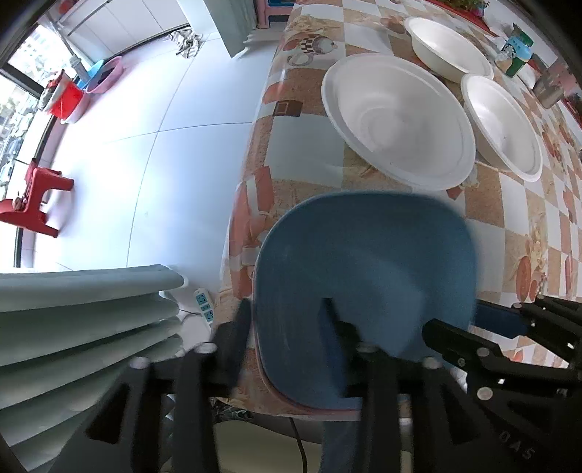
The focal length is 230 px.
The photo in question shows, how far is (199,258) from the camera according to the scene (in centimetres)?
76.0

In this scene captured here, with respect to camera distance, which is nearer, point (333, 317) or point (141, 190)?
point (333, 317)

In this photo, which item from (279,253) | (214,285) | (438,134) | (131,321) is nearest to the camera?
(279,253)

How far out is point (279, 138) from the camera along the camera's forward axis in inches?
7.04

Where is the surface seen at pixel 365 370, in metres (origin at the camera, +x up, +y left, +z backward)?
(-0.046, -0.026, -0.065)

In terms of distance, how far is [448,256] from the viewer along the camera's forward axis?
0.119 metres

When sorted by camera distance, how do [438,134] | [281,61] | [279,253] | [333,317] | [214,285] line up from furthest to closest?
[214,285], [281,61], [438,134], [279,253], [333,317]

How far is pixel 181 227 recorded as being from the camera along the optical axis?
2.565 feet

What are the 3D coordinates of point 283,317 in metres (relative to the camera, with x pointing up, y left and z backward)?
(-0.050, 0.004, -0.134)

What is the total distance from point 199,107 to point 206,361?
1.087 m

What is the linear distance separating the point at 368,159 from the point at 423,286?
0.091 meters

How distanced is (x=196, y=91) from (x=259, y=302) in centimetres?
115.7

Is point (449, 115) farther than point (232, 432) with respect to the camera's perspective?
No

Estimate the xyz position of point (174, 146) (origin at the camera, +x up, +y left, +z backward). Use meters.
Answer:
(0.400, 0.503, -0.838)

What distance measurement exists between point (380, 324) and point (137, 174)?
1101mm

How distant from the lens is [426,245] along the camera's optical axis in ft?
0.408

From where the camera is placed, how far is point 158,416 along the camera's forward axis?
48mm

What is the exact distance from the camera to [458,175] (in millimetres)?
130

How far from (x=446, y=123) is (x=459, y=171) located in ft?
0.182

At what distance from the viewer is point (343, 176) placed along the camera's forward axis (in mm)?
173

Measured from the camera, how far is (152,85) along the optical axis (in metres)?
0.929

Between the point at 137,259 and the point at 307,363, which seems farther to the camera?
the point at 137,259

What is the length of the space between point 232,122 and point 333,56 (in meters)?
0.746
